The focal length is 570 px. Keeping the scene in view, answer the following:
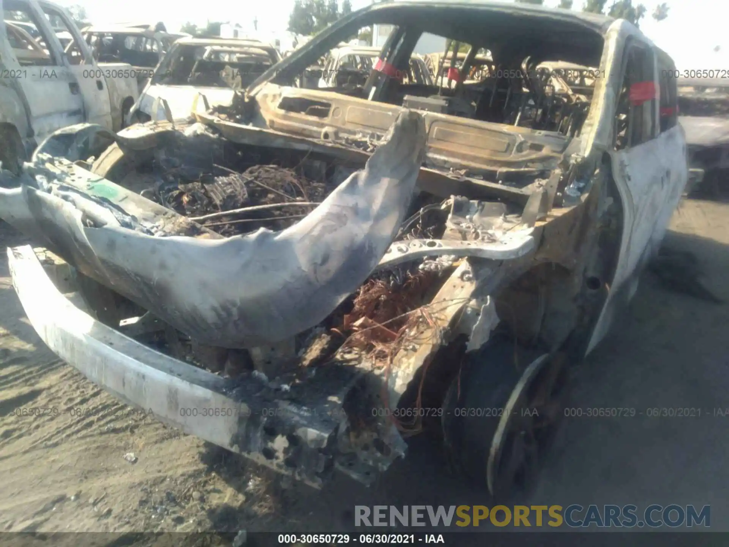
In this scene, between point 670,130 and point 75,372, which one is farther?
point 670,130

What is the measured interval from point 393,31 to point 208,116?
1754mm

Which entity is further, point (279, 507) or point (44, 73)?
point (44, 73)

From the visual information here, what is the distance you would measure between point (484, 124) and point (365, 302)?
130 centimetres

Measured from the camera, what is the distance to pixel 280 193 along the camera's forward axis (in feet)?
8.98

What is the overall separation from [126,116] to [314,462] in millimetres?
6299

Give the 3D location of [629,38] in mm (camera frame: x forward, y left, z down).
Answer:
(3146, -1462, -1297)

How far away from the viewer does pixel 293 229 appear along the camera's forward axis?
5.34ft

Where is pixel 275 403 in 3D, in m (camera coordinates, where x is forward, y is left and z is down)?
(1.71, 0.27, 0.39)

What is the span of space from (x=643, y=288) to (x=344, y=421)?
4.19m

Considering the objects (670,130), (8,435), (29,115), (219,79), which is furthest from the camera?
(219,79)

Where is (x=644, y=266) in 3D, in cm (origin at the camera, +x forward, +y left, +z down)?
(394, -193, -5)

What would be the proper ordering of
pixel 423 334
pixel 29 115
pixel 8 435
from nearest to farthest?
pixel 423 334
pixel 8 435
pixel 29 115

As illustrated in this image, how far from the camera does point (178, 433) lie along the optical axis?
112 inches

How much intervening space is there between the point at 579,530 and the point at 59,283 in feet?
8.62

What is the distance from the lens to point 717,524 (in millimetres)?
2562

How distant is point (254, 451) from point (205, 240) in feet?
2.12

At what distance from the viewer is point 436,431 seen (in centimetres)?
254

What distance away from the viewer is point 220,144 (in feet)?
10.4

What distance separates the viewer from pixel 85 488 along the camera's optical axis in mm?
2469

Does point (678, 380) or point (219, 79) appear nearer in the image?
point (678, 380)

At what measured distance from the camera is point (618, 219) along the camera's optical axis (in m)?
2.79

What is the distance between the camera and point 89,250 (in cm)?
188
